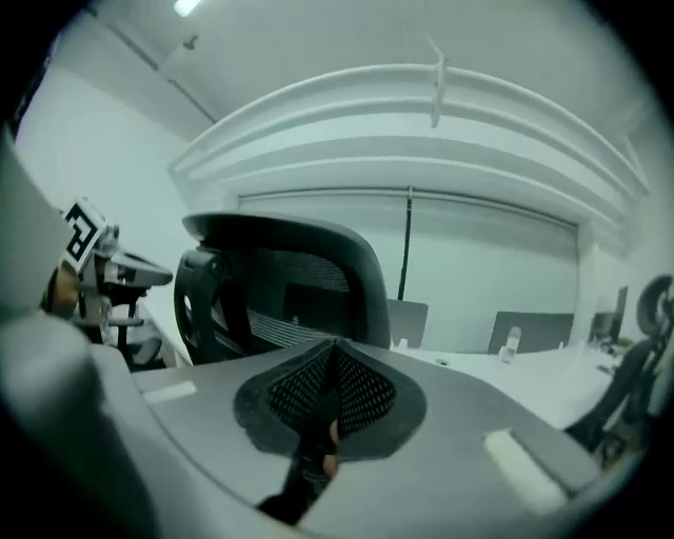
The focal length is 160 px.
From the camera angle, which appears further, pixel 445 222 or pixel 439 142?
pixel 445 222

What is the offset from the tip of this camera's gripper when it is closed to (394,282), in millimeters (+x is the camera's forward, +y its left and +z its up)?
(948, -393, -76)

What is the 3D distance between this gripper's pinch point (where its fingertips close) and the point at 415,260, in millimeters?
1070

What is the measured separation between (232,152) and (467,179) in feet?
6.229

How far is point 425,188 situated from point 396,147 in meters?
0.361

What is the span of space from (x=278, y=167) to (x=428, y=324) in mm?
1690

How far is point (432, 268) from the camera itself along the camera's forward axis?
99.3cm

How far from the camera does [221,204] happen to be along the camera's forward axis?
4.495 ft

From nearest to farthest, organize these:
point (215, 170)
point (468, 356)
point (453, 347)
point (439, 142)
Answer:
point (468, 356), point (439, 142), point (453, 347), point (215, 170)

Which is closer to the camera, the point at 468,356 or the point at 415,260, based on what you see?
the point at 468,356

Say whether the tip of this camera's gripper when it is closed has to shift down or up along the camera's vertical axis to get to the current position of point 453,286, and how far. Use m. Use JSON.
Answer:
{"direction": "down", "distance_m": 0.104}

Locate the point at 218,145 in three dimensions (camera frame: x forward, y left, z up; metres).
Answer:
(0.983, 1.026, 1.014)

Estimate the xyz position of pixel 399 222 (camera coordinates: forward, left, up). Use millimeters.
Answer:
(1073, -437, 294)

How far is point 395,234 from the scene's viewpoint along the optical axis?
42.33 inches

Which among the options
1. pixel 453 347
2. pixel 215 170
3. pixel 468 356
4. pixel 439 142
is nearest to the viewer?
pixel 468 356

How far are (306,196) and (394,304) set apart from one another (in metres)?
1.102

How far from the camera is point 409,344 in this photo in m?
0.720

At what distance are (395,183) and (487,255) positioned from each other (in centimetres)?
83.8

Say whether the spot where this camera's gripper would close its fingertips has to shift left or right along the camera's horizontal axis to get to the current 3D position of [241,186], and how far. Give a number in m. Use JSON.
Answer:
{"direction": "left", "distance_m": 0.965}

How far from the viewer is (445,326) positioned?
3.073 feet

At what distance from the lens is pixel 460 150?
0.740 meters

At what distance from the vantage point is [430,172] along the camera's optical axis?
876mm

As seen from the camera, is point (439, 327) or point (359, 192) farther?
point (359, 192)

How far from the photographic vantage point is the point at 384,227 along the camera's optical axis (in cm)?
109.9

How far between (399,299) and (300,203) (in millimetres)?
1102

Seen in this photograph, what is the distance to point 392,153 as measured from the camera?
93.2 cm

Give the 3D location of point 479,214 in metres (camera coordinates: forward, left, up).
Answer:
(0.906, -1.030, 0.362)
